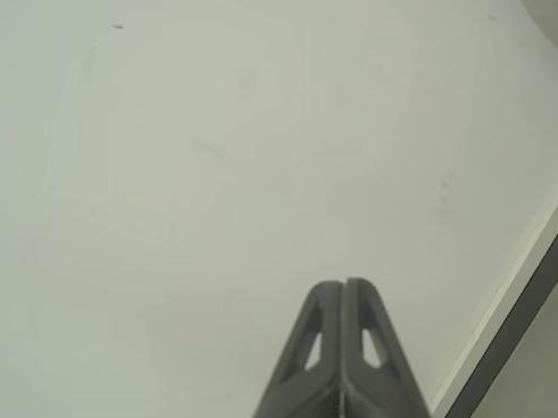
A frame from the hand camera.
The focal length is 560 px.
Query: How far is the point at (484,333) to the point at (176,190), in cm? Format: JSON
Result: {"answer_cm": 44.5}
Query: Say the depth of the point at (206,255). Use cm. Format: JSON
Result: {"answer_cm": 68.2}
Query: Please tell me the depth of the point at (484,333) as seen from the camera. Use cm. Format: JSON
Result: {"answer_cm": 72.6}
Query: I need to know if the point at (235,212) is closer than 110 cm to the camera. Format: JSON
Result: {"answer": true}
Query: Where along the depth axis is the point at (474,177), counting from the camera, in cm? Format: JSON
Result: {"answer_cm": 65.4}
